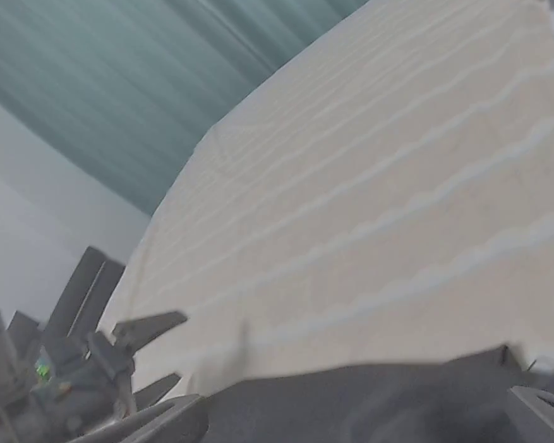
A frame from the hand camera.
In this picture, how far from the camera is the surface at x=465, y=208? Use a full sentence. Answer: In this image, the depth of the surface at x=465, y=208 is roughly 21.0 cm.
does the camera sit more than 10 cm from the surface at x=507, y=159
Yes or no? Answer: yes
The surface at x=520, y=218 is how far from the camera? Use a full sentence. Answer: The surface at x=520, y=218 lies at roughly 17.0 cm from the camera.
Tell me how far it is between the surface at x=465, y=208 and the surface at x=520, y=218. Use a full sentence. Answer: The distance separating the surface at x=465, y=208 and the surface at x=520, y=218 is roughly 4.4 cm.
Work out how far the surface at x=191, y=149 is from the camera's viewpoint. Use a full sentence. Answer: The surface at x=191, y=149 has a depth from the camera of 210.5 cm.
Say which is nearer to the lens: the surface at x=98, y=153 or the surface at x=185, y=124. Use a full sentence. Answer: The surface at x=98, y=153 and the surface at x=185, y=124 differ in depth, and the closer of them is the surface at x=185, y=124.
